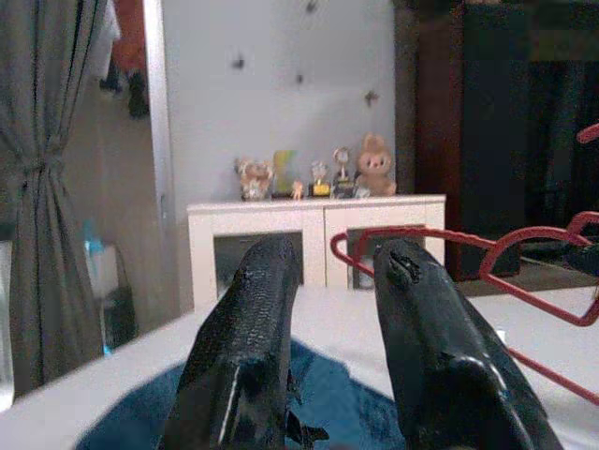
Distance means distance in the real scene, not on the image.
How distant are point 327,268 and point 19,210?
0.93 m

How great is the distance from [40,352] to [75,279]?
0.793 ft

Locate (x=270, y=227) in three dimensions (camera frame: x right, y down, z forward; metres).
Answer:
(-0.088, 0.008, 1.041)

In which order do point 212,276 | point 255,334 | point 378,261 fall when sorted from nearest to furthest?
1. point 255,334
2. point 378,261
3. point 212,276

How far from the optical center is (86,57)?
46.34 inches

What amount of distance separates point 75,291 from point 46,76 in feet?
2.14

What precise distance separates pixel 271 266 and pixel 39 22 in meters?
1.41

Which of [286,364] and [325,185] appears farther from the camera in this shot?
[325,185]

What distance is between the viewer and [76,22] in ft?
3.78

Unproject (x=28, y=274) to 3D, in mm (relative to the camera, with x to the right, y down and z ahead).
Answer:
(-823, 149, 1130)

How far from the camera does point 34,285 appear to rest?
114.0 centimetres

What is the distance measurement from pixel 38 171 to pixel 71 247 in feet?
0.83

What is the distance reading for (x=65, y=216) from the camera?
1.16 m

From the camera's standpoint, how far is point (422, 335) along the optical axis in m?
0.06

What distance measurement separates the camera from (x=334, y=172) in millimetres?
1401

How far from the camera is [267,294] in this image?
70 millimetres

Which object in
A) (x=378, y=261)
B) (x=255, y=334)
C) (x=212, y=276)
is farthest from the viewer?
(x=212, y=276)

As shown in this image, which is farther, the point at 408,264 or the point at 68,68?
the point at 68,68

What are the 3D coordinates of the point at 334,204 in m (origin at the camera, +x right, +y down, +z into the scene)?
(0.089, -0.055, 1.072)

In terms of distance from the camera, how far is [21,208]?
112.2cm

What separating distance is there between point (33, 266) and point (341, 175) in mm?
1028

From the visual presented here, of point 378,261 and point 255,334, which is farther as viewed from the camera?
point 378,261

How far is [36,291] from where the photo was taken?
1144 mm
